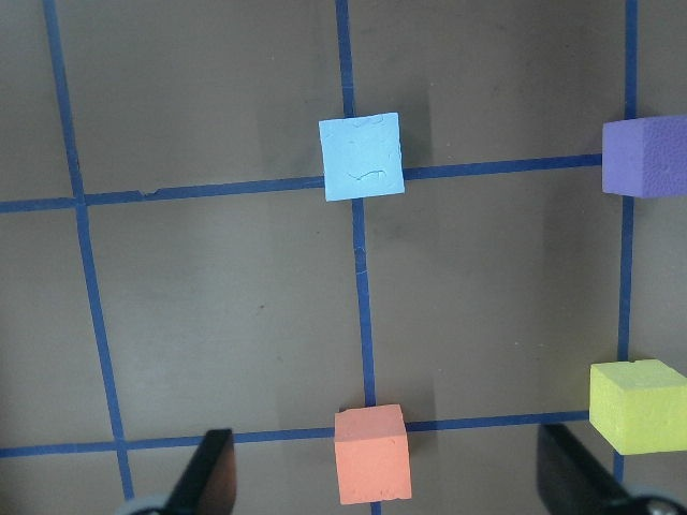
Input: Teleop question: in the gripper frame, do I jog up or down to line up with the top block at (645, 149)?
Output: It's up.
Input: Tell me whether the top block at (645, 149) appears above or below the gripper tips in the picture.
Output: The top block at (645, 149) appears above the gripper tips in the picture.
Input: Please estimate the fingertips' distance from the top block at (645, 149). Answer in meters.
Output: It's 0.323 meters.
